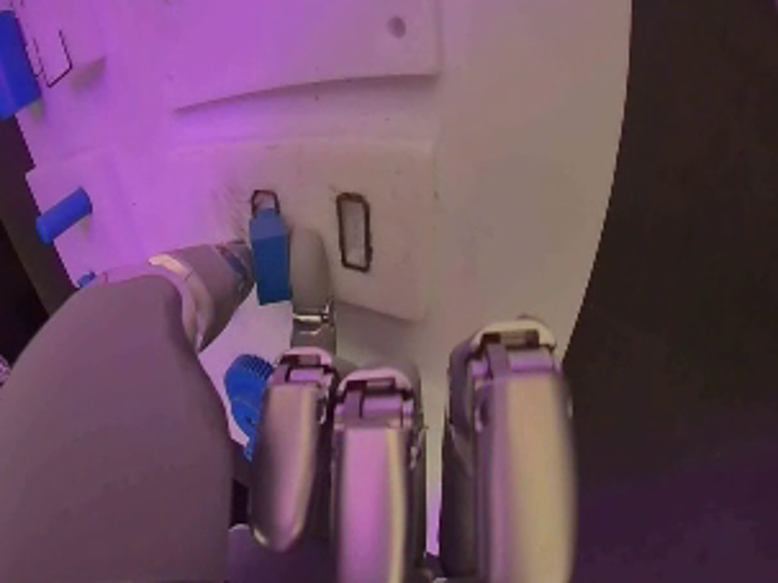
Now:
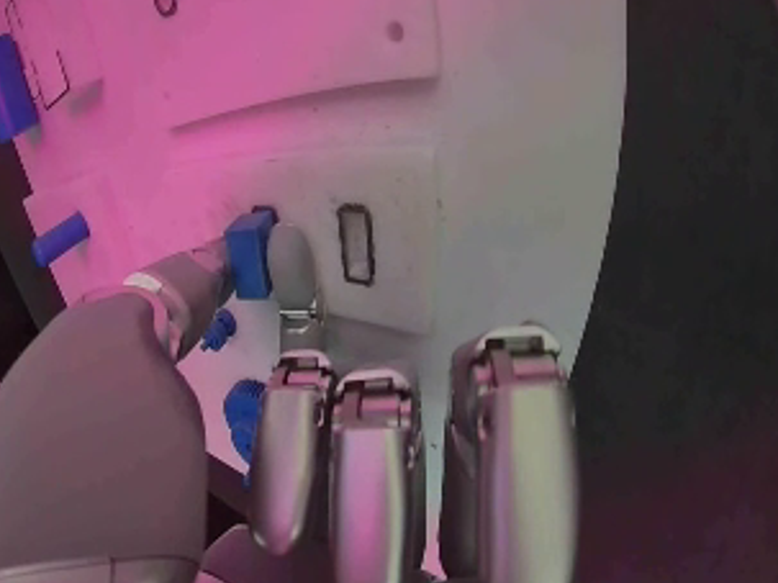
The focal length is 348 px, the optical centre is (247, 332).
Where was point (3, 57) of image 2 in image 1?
[5, 34]
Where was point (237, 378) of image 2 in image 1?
[238, 353]
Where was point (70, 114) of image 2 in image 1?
[73, 91]
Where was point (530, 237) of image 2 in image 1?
[525, 235]
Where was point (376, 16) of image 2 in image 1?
[378, 11]
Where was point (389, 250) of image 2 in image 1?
[386, 239]
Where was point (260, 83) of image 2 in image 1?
[263, 71]
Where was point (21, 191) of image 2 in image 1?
[24, 165]
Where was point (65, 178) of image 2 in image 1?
[68, 154]
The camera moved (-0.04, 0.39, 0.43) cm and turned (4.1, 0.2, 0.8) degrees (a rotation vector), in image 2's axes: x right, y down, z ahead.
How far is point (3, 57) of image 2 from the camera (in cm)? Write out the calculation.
In image 1: (5, 34)
Lens distortion: too large to triangulate
Depth by eye ≈ 17.1 cm
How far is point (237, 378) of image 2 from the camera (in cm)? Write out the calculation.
In image 1: (238, 353)
Lens distortion: too large to triangulate
Depth by eye ≈ 21.5 cm
